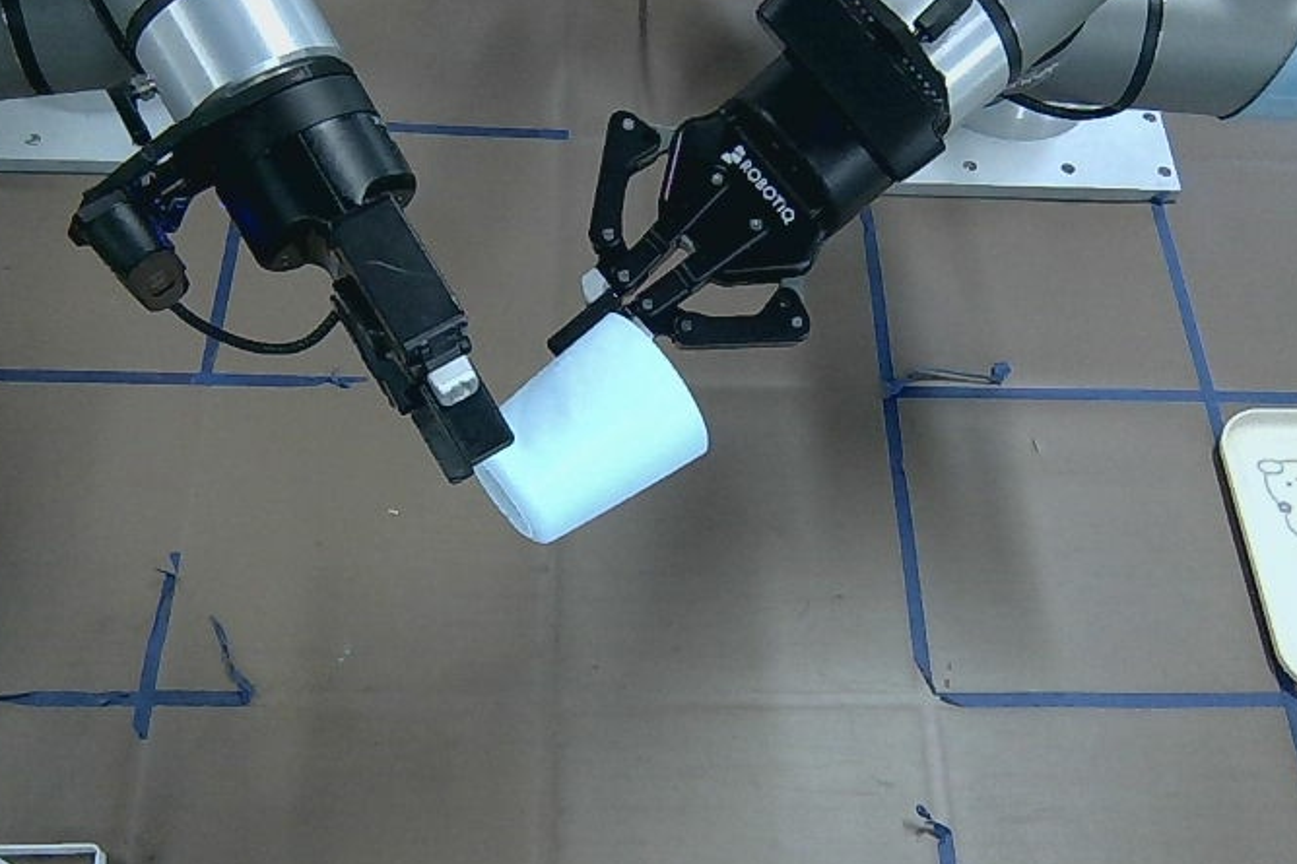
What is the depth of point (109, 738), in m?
0.831
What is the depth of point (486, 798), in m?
0.823
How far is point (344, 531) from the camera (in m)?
0.906
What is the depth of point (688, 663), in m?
0.871
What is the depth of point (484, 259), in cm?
102.0
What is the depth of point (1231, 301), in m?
1.043
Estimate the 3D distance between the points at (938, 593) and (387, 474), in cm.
38.3
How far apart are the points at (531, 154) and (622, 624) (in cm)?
41.9
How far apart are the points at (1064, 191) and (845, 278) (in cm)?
20.6
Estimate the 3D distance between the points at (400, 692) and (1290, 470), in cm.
63.9
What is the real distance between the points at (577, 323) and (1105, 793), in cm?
48.1
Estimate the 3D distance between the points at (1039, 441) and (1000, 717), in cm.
21.7
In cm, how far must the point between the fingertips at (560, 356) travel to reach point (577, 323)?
1.9
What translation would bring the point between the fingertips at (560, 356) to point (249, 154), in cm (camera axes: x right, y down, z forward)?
-11.9, -7.4, -6.0
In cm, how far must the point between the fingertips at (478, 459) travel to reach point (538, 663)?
31.5
